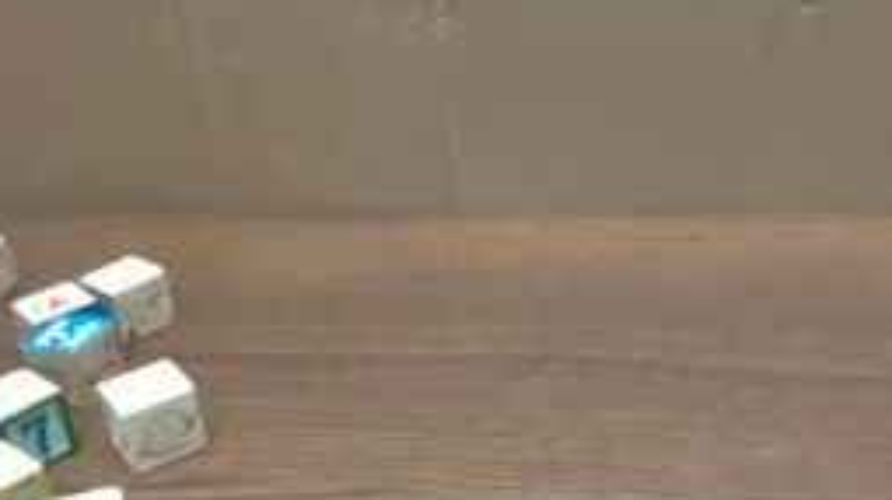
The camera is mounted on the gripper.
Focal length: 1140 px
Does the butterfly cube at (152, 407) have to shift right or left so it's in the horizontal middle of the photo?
Right
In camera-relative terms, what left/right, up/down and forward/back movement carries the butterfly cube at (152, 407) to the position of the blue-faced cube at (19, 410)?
Left by 2.1 inches, down by 0.1 inches, forward by 0.0 inches
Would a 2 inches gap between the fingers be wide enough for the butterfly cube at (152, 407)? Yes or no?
Yes
